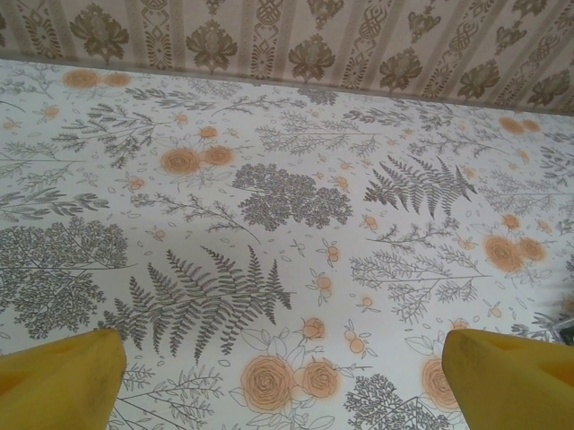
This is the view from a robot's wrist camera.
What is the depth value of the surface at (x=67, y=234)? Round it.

Somewhere near 30 cm.

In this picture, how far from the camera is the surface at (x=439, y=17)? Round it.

Depth: 47 cm.

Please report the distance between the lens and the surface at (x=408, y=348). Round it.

Around 30 cm.

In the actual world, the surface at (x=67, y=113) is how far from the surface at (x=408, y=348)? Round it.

That's roughly 43 cm.

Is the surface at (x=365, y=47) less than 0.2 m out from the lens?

No.

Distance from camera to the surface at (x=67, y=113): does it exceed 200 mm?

Yes.

